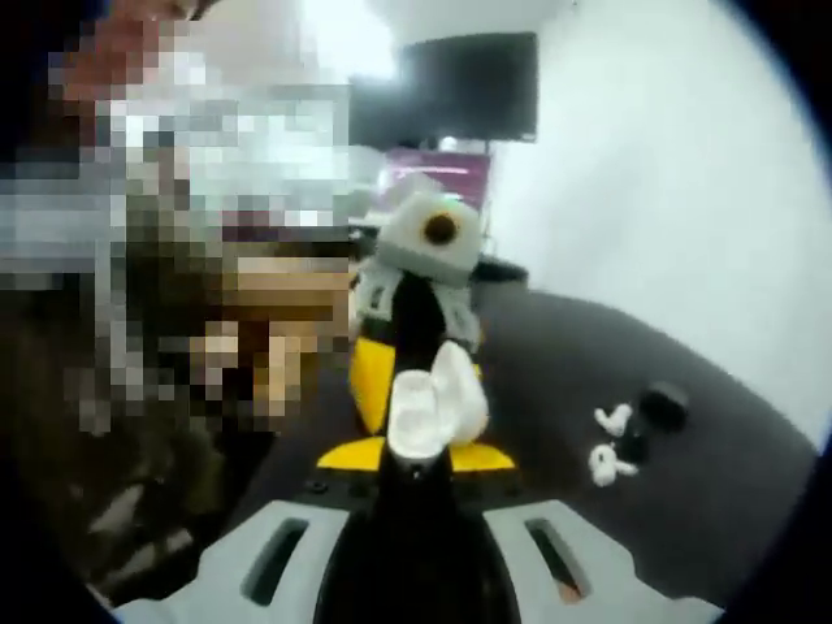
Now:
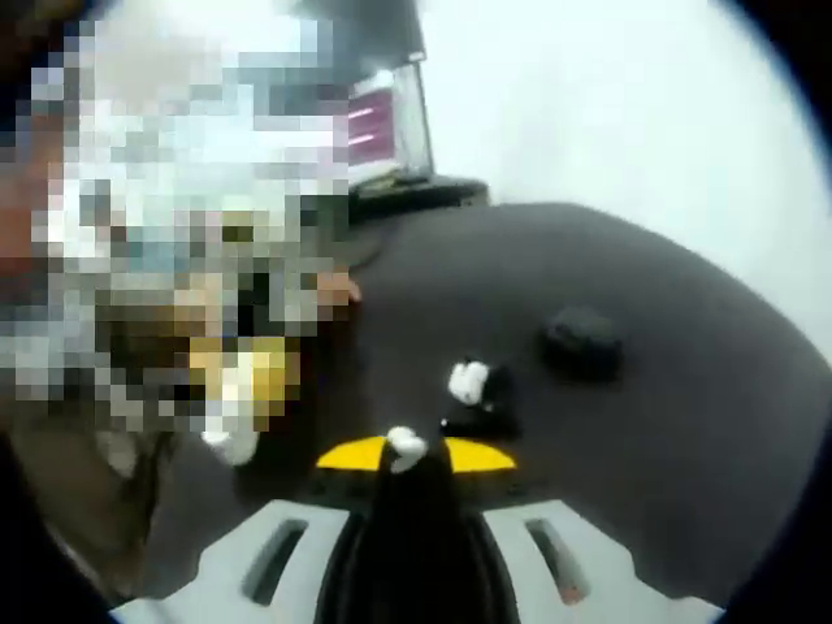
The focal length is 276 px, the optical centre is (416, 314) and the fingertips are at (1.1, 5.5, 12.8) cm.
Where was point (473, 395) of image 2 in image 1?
[623, 429]
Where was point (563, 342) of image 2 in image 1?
[663, 403]
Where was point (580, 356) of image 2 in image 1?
[670, 414]
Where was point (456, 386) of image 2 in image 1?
[606, 420]
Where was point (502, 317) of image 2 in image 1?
[607, 381]
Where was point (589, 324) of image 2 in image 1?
[676, 394]
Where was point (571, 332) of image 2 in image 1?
[667, 397]
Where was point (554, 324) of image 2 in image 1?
[653, 390]
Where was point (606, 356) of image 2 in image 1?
[681, 417]
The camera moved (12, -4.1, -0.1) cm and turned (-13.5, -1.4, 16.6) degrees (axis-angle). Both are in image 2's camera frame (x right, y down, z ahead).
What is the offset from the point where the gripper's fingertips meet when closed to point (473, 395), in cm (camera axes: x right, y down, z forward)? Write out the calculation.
In image 1: (623, 429)
Lens distortion: too large to triangulate
Depth by eye ≈ 13.6 cm
Right of the camera ≈ 3.0 cm
Down from the camera ≈ 4.2 cm
From the fingertips = (right, down, depth) - fingertips = (3.0, 4.2, 13.6) - (1.1, 5.5, 12.8) = (1.9, -1.3, 0.8) cm
Is that point where the fingertips would close? maybe
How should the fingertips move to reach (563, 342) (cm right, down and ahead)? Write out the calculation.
In image 1: (663, 403)
Lens distortion: too large to triangulate
Depth by eye ≈ 14.9 cm
Right of the camera ≈ 8.9 cm
Down from the camera ≈ 1.7 cm
From the fingertips = (right, down, depth) - fingertips = (8.9, 1.7, 14.9) - (1.1, 5.5, 12.8) = (7.8, -3.8, 2.1) cm
Is that point where the fingertips would close? no
